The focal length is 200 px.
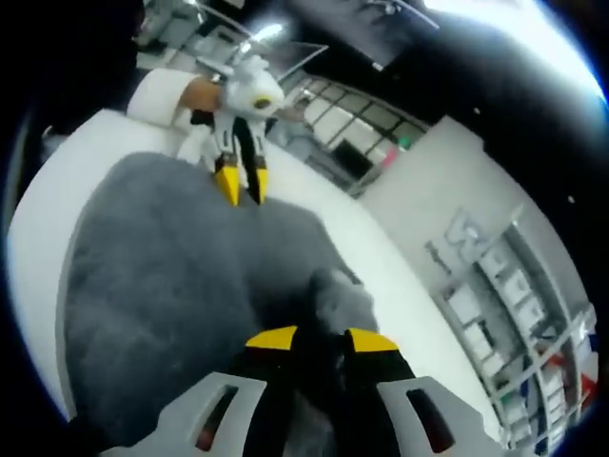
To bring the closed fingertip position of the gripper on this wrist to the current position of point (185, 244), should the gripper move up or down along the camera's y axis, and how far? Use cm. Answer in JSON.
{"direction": "up", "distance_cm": 5.0}

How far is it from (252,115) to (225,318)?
0.799 ft

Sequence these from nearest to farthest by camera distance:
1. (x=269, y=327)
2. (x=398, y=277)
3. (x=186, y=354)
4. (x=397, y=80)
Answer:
(x=186, y=354) < (x=269, y=327) < (x=398, y=277) < (x=397, y=80)

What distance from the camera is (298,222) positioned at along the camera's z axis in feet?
1.057

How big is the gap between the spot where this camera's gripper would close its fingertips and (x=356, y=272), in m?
0.248

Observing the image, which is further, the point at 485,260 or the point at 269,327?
the point at 485,260

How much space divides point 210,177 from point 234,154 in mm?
42

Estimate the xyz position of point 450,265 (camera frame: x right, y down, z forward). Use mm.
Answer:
(1664, 350, 2126)

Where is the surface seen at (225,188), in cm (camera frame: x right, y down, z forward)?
(-11.0, -5.8, 21.9)

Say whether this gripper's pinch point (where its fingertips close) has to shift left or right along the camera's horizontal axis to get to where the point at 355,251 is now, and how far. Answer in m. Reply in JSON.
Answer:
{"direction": "right", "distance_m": 0.074}

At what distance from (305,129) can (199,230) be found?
2.534m

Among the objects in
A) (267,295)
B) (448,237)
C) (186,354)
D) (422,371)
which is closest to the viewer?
(186,354)

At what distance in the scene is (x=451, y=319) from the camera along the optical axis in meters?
1.561

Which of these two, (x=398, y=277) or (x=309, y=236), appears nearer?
(x=309, y=236)

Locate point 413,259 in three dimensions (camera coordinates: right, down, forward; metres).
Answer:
(1.252, 0.291, 2.432)

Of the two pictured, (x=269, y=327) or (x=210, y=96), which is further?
(x=210, y=96)

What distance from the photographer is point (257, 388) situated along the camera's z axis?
51 millimetres

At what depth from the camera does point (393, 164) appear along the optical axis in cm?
266.7

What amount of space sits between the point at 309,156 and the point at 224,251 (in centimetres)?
222.2

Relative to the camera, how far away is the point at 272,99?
0.692 feet

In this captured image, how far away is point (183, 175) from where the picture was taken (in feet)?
0.612

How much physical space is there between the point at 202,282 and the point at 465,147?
3.186 metres

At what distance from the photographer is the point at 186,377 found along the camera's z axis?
7.4cm

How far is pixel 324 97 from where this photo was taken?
469.0cm

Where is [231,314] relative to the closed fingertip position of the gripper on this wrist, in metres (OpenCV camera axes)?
(-0.074, 0.001, 0.002)

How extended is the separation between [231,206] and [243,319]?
138 mm

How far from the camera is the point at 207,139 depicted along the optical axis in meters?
0.213
